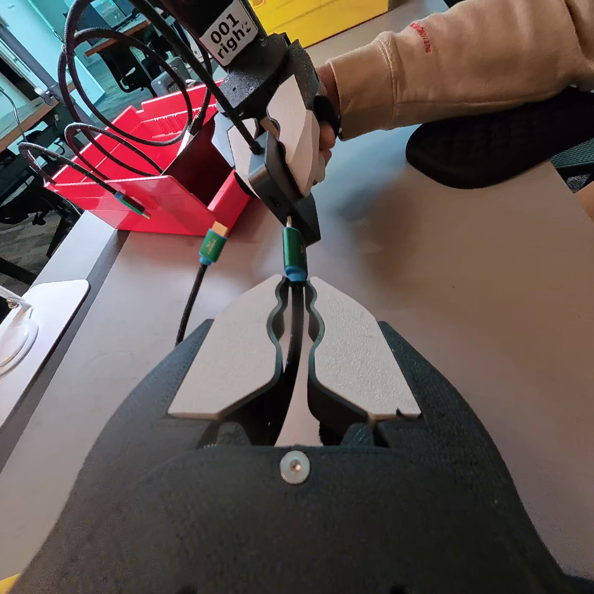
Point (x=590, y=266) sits 18.4 cm from the camera.
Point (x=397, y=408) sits 6.5 cm from the camera.
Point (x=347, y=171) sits 32.8 cm from the camera.
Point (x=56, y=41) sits 406.0 cm from the camera.
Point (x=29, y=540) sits 21.4 cm from the camera.
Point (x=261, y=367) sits 7.6 cm from the camera.
